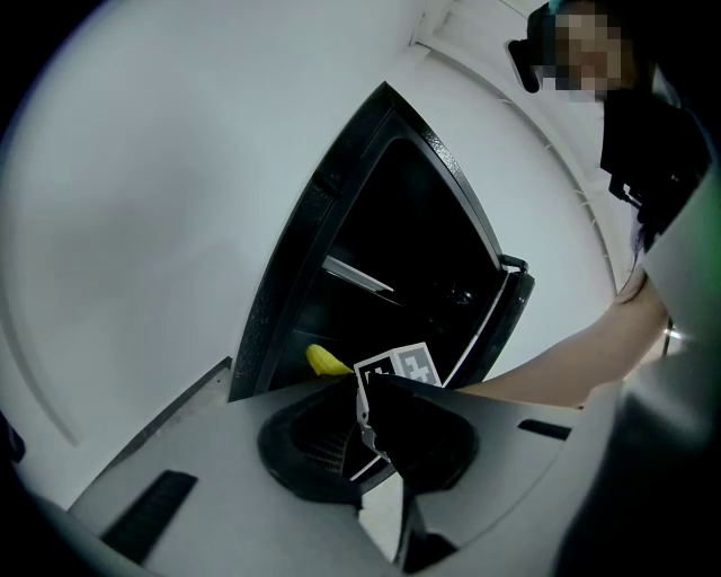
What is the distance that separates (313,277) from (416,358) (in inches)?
6.26

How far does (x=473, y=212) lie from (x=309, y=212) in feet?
0.643

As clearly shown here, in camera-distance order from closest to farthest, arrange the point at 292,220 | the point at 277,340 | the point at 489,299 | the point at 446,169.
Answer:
the point at 292,220 < the point at 277,340 < the point at 446,169 < the point at 489,299

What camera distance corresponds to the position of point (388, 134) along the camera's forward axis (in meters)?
0.103

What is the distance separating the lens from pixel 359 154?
0.100 metres

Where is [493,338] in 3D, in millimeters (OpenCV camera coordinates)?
(255, 95, 271)

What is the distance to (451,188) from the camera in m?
0.151

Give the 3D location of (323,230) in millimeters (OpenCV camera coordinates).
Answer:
(-25, -39, 109)

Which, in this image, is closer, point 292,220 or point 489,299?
point 292,220

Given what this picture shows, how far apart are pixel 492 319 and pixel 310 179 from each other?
36.7 cm

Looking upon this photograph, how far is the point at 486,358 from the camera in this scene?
277mm

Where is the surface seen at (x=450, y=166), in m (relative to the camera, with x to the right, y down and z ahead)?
(0.091, -0.126, 0.140)

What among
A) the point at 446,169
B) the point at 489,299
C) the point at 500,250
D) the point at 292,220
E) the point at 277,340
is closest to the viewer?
the point at 292,220

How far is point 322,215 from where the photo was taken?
0.105 m

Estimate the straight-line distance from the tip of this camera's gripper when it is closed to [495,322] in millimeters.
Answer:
298

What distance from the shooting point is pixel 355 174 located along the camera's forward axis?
0.104 m

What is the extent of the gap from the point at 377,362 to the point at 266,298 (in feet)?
0.491

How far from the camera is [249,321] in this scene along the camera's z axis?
10.6 cm

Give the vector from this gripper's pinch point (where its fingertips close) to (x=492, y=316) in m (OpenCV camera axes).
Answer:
(0.251, 0.000, 0.174)

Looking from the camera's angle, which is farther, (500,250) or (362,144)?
(500,250)

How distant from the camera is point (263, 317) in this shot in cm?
10.9

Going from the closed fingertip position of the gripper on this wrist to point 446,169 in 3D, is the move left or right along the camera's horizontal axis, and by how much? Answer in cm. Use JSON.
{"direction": "right", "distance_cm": 7.8}

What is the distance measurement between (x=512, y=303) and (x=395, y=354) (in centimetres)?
25.8

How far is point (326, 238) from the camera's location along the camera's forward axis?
111 millimetres

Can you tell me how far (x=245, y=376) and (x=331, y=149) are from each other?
183 mm
